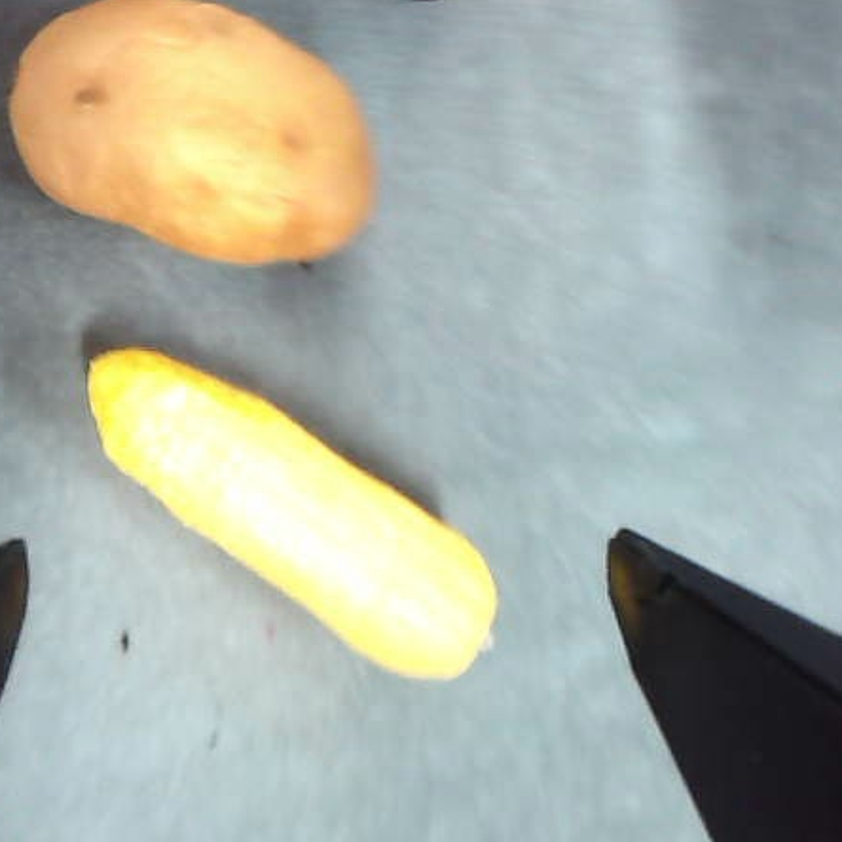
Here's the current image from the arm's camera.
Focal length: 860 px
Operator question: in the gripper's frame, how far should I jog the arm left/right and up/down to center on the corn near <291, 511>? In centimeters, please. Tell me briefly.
Move 0.8 cm to the left and 3.5 cm down.

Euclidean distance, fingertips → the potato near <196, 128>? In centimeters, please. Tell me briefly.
11.6 cm, roughly.

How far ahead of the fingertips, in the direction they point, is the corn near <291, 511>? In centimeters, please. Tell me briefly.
About 8.1 cm.

